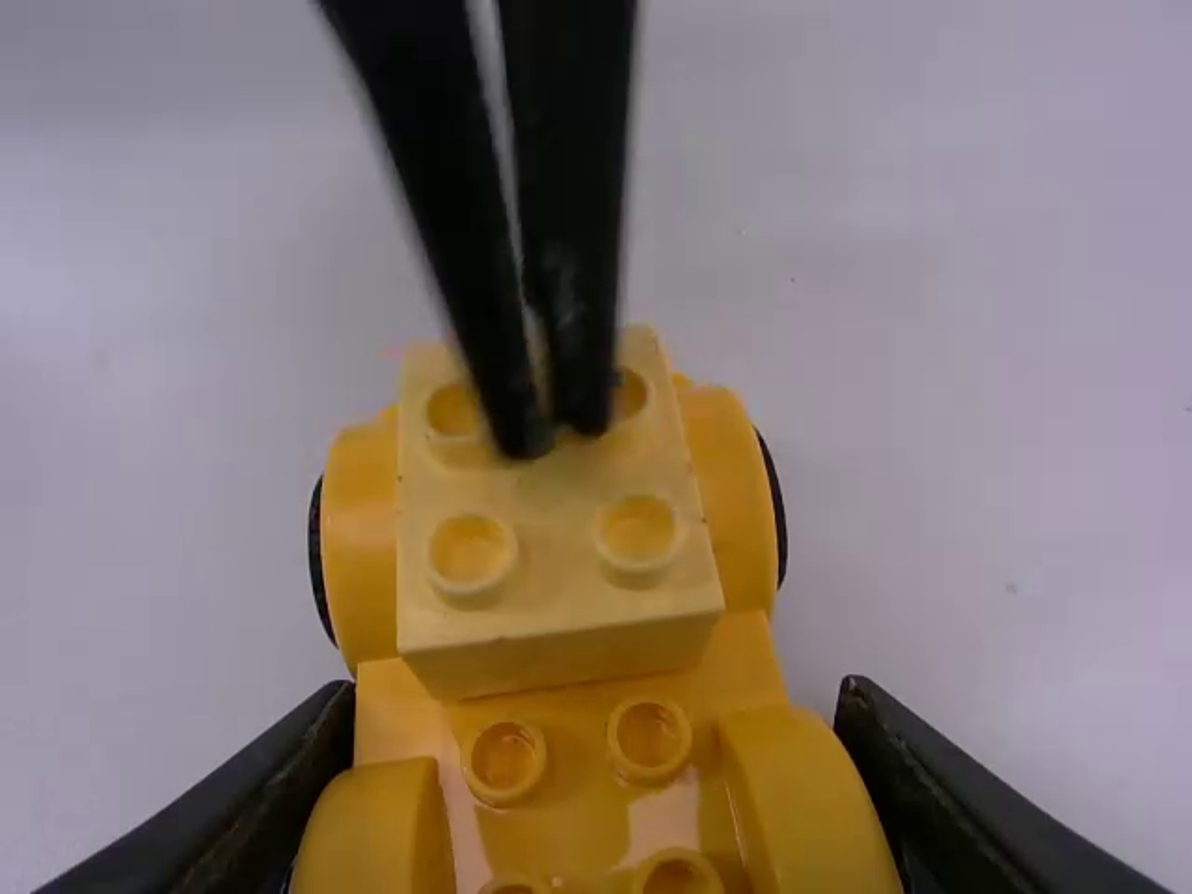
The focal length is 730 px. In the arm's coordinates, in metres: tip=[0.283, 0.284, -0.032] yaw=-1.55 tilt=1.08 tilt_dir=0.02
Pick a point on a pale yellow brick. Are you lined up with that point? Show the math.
Pale yellow brick: pixel (554, 544)
Going straight down, the gripper lands at: (603, 723)
Error right in the image ≈ -0.005 m
Error up in the image ≈ 0.009 m
Image right, in the arm's axes = (cos(yaw), sin(yaw)) = (cos(-1.55), sin(-1.55)) = (0.021, -1.000)
Image up, in the arm's axes = (-sin(yaw), cos(yaw)) = (1.000, 0.021)
Move = error right × image right + error up × image up = -0.005 × (0.021, -1.000) + 0.009 × (1.000, 0.021) = (0.009, 0.005) m
New position = tip + move = (0.283, 0.284) + (0.009, 0.005) = (0.292, 0.289) m
Distance to move = √(0.009² + 0.005²) = 0.010 m
Lined up (within 0.02 m)? 0.010 < 0.02, so yes
